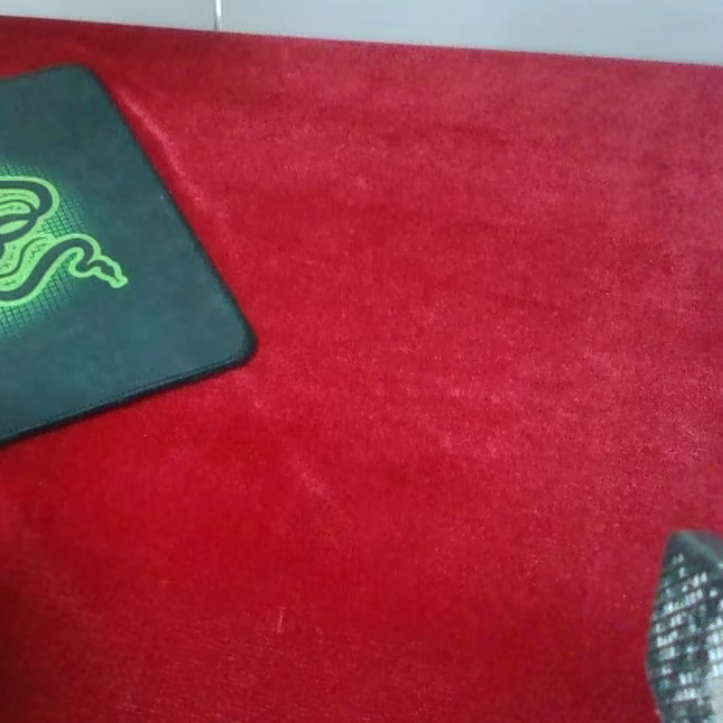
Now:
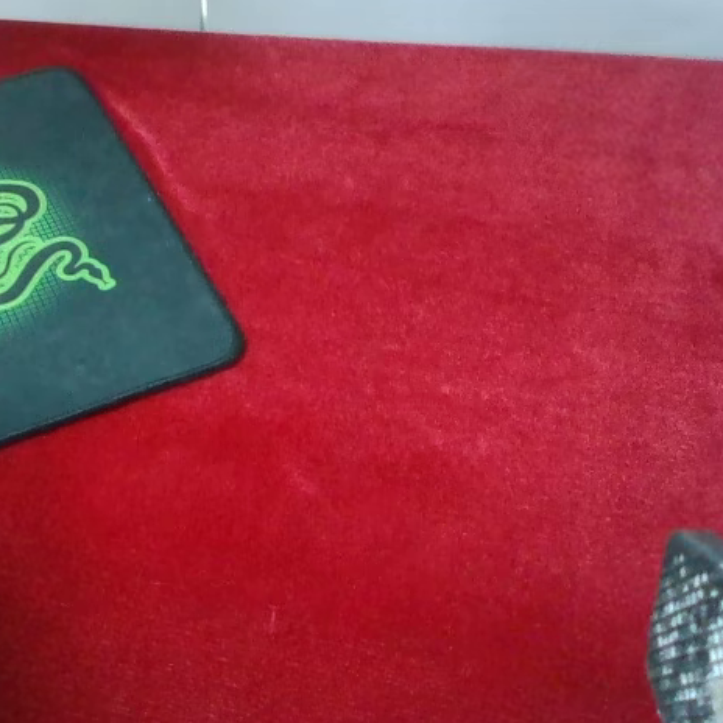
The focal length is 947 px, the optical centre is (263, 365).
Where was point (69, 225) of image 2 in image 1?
[81, 222]
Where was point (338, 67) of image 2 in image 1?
[352, 68]
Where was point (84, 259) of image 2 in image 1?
[97, 256]
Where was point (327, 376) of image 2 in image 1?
[338, 377]
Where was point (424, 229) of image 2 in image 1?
[436, 232]
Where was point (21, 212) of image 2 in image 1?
[33, 209]
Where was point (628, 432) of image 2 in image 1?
[638, 438]
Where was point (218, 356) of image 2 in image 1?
[229, 354]
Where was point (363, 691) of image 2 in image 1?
[371, 692]
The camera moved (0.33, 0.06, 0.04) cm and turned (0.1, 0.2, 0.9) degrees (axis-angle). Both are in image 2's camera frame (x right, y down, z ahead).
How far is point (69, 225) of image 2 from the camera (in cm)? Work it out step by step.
In image 1: (81, 222)
Lens distortion: small
With the camera's turn undone = (81, 222) rotated by (-0.1, -0.2, -0.9) degrees = (75, 226)
Parallax in x = 75 - 69 = 6 px, too small to triangulate
Depth by eye ≈ 52.8 cm
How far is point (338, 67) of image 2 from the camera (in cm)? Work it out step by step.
In image 1: (352, 68)
Lens distortion: small
With the camera's turn undone = (352, 68) rotated by (-0.1, -0.2, -0.9) degrees = (344, 69)
Parallax in x = 344 - 338 = 6 px, too small to triangulate
Depth by eye ≈ 62.8 cm
